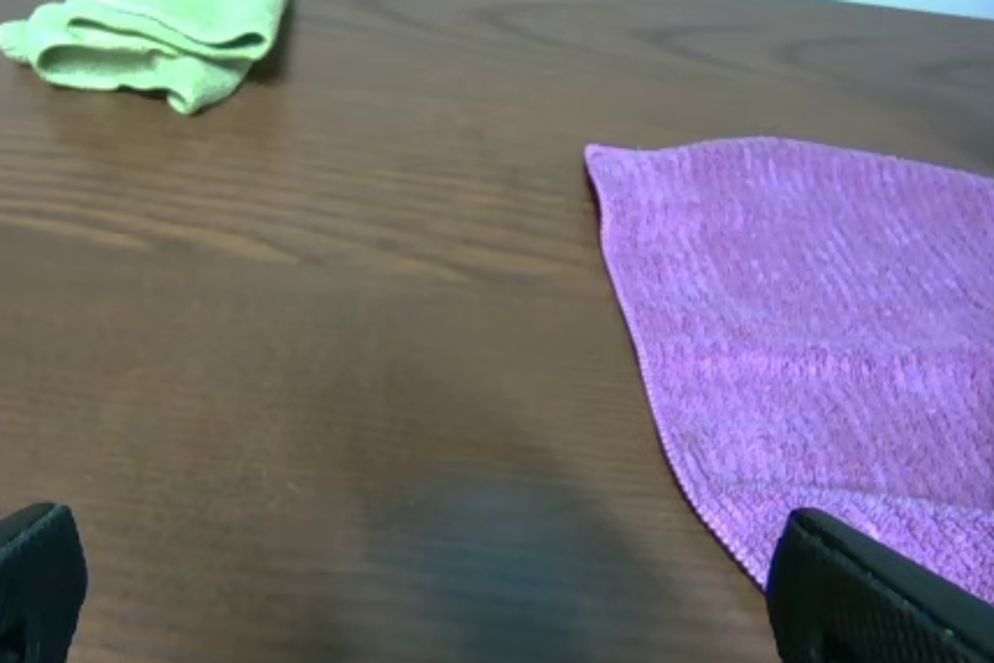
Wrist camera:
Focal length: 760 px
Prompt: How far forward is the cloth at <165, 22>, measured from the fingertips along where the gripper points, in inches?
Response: 12.6in.

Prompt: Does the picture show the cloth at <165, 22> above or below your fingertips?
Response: Above.

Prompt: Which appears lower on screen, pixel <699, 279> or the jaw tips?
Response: The jaw tips.

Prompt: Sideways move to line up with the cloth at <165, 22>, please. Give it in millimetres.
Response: 127mm left.

